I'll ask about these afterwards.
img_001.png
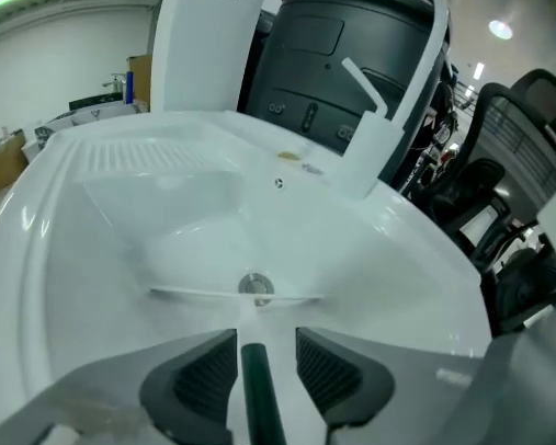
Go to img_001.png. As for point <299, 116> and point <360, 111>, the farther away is point <299, 116>.
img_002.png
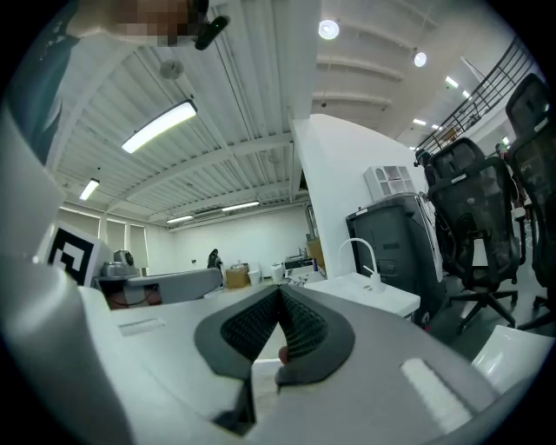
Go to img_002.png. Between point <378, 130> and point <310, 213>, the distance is 193.7 in.
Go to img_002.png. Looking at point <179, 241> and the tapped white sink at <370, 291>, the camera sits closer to the tapped white sink at <370, 291>.
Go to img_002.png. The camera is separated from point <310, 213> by 121.0 in.
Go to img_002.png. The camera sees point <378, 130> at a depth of 157.0 in.
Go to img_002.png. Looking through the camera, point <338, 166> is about 84.7 in away.
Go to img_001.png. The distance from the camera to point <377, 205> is 9.3 in.
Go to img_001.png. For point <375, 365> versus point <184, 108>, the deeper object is point <184, 108>.
